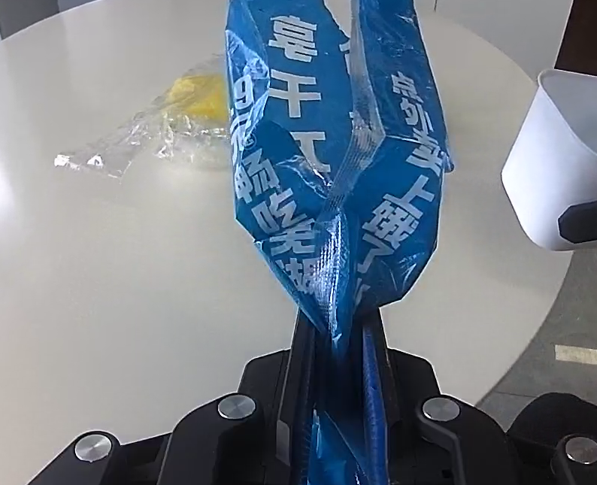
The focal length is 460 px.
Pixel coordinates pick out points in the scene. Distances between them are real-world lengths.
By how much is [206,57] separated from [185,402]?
38.4cm

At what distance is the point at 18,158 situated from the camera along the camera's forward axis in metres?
0.359

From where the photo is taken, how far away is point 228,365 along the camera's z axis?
0.753 feet

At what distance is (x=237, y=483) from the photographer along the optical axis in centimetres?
7.1

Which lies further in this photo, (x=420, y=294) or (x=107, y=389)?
(x=420, y=294)

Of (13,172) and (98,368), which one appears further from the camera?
(13,172)

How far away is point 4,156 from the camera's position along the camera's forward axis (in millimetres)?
360

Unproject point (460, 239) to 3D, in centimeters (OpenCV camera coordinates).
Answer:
(10.4, -0.1, 28.6)

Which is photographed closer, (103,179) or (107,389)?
(107,389)

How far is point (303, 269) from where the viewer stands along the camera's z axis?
0.368 feet

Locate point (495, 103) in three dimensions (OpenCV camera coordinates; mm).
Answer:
(186, -132, 400)

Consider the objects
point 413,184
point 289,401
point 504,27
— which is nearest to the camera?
point 289,401

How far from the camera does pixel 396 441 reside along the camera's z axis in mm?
79

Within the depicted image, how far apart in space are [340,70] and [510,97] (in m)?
0.366

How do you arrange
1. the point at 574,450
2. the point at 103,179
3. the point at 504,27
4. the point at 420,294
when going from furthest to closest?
the point at 504,27 > the point at 103,179 > the point at 420,294 > the point at 574,450

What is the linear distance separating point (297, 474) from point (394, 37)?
0.367 ft

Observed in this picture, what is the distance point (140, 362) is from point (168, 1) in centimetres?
59.3

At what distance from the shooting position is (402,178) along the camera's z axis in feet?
0.354

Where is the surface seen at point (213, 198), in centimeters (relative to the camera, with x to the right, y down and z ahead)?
(-5.8, -3.0, 31.5)

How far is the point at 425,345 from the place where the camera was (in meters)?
0.236

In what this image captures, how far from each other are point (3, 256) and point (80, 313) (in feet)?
0.294

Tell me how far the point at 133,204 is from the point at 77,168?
0.071 metres

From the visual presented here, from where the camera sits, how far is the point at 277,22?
0.119 m
